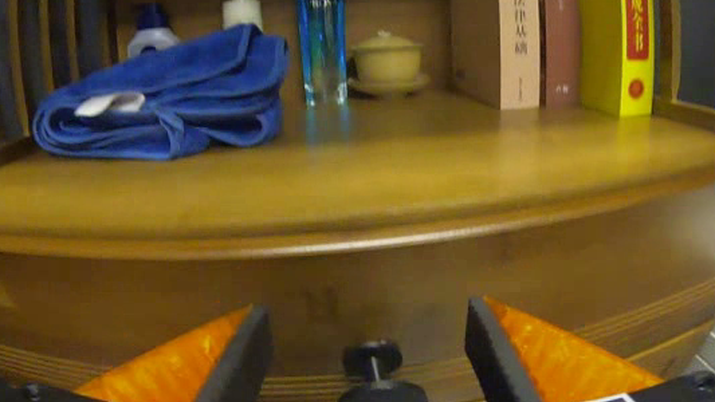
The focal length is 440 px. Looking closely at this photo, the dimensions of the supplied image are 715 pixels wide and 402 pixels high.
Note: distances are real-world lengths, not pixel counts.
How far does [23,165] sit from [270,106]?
19.8 cm

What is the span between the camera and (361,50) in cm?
41.8

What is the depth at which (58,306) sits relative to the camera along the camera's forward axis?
0.580 feet

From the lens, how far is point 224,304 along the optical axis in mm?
179

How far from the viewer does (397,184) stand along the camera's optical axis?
0.209 m

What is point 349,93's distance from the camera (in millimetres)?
471

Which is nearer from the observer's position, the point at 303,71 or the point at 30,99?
the point at 30,99

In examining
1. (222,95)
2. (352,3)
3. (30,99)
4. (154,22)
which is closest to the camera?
(222,95)

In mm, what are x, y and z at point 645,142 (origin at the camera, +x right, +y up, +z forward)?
(190, 37, 243)

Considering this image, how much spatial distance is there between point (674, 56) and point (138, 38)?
1.743 ft

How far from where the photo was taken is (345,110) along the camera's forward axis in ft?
1.310

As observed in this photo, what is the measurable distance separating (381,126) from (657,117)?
0.772 feet

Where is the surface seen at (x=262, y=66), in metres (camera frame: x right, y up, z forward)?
(-0.072, 0.114, 0.310)

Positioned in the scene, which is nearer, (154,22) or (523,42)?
(523,42)

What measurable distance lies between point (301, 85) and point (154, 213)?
1.068ft

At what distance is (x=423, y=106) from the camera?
393 millimetres

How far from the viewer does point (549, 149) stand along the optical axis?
245mm

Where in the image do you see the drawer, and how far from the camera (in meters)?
(349,295), 0.182 meters
